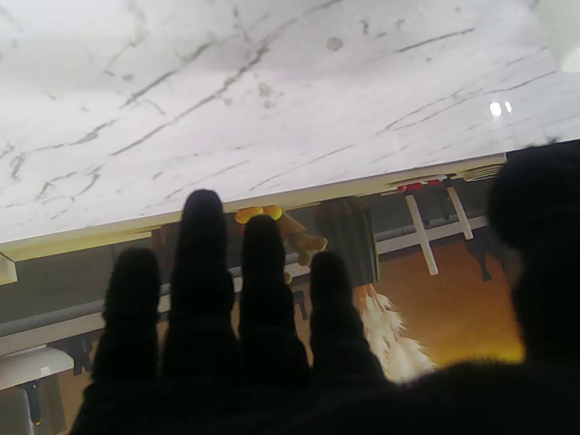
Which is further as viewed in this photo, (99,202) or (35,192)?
(99,202)

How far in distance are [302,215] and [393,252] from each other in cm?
21.9

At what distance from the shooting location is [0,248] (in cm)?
47.2

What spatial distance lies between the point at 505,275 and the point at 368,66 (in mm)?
817

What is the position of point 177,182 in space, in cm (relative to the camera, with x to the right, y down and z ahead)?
(-9.5, -3.0, 27.4)

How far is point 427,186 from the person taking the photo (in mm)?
781

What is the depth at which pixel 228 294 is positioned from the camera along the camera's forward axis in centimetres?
10.8

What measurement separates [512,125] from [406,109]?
6.41 inches

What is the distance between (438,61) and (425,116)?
0.245 feet

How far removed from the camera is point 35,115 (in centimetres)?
14.7

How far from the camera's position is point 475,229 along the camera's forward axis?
0.808 metres

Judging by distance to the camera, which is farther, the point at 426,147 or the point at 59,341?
the point at 59,341

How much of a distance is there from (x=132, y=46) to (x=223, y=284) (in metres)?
0.096

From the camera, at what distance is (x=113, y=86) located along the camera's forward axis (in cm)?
14.2

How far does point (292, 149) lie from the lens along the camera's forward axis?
0.262 metres

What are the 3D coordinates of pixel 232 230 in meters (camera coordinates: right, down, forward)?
(-0.107, 0.024, 0.613)

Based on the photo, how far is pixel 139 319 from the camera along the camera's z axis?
0.105 meters

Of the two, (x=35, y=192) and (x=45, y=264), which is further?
(x=45, y=264)

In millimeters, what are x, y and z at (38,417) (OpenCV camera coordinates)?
(-378, 300, 476)

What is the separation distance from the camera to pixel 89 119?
0.161 meters

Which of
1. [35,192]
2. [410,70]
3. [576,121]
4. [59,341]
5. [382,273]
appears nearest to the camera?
[410,70]

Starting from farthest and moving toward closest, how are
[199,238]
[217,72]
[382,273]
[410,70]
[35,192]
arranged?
[382,273] > [35,192] > [410,70] > [217,72] > [199,238]

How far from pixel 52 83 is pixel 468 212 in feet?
2.845
